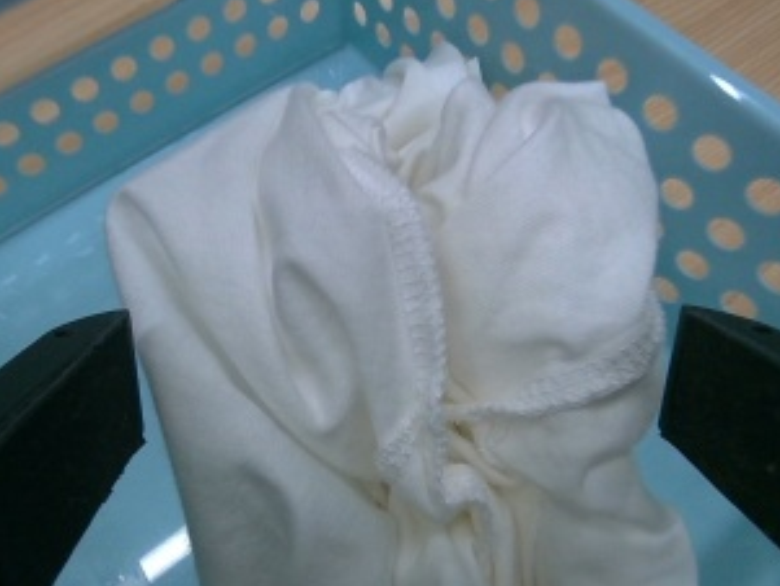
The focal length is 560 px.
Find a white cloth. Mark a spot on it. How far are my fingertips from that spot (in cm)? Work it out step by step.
Where the fingertips would meet: at (387, 333), depth ≈ 11.4 cm
White cloth: at (382, 250), depth ≈ 9.2 cm
Forward = object depth - fingertip depth = 9.2 - 11.4 = -2.2 cm
Right of the fingertips ≈ -0.3 cm
Down from the fingertips ≈ -1.5 cm
Straight-line distance = √(forward² + right² + down²) = √((-2.2)² + (-0.3)² + (-1.5)²) = 2.7 cm
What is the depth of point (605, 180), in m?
0.102
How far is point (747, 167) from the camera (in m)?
0.123
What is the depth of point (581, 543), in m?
0.097
